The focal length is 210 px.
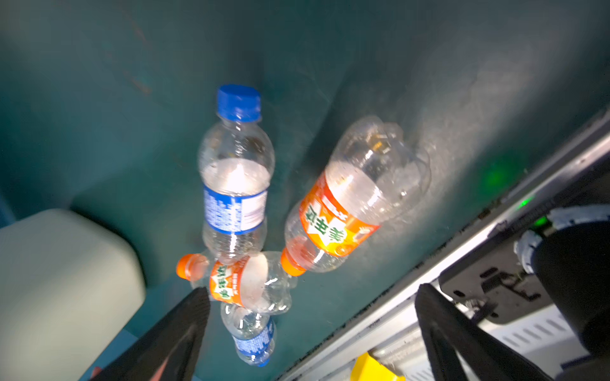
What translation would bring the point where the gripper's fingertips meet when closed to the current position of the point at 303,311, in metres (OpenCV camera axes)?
(-0.002, 0.139, 0.220)

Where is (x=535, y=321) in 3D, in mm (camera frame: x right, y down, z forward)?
(210, 127, 195)

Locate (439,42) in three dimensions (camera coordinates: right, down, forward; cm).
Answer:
(8.3, -7.7, 13.2)

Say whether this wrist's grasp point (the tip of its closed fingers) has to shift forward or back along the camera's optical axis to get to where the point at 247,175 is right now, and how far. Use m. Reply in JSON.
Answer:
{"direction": "forward", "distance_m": 0.068}

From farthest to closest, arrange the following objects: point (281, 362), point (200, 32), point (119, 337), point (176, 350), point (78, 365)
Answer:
point (119, 337), point (281, 362), point (78, 365), point (200, 32), point (176, 350)

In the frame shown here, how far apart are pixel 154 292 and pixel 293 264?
449 millimetres

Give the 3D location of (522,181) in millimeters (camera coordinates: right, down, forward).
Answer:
(155, 5, 152)

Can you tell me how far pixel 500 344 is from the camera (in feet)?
0.199

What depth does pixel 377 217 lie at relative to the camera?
132mm

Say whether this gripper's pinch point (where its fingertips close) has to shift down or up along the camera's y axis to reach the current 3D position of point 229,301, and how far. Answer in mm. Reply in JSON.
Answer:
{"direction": "down", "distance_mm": 83}

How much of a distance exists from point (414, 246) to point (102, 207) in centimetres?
47.9

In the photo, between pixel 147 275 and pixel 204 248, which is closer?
pixel 204 248

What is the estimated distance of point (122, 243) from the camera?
0.369m

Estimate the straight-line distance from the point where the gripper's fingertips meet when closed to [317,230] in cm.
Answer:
6.0

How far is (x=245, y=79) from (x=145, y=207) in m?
0.264

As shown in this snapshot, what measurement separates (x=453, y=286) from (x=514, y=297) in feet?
0.150

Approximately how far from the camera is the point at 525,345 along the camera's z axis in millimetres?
211

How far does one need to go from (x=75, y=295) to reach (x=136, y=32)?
0.347 m

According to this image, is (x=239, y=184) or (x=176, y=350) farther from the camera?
(x=239, y=184)

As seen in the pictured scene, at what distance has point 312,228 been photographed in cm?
15.4

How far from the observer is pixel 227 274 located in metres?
0.235

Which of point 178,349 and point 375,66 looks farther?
point 375,66

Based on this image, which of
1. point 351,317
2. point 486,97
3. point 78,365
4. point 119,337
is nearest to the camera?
point 486,97

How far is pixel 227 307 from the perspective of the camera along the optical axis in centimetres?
26.8

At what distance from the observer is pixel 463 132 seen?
0.150 m

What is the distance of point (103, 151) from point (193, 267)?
0.196m

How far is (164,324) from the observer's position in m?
0.072
